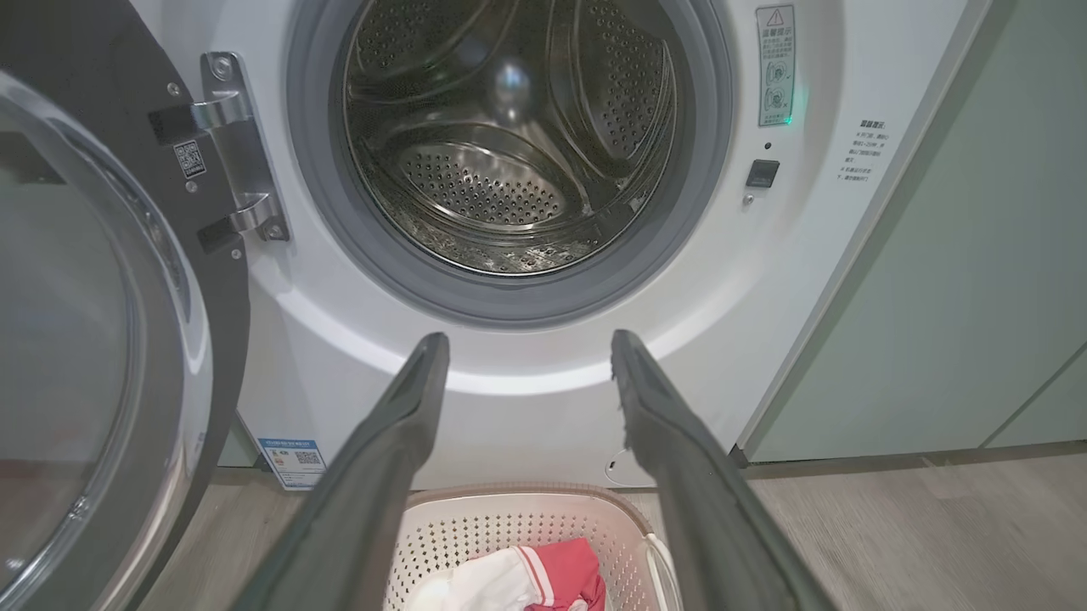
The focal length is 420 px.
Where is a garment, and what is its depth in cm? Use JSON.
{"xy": [545, 578], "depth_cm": 45.0}
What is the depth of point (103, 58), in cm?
19.5
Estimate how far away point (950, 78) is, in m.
0.288
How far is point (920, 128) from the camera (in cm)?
30.9
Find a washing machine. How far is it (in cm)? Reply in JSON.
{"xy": [323, 179], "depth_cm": 32.6}
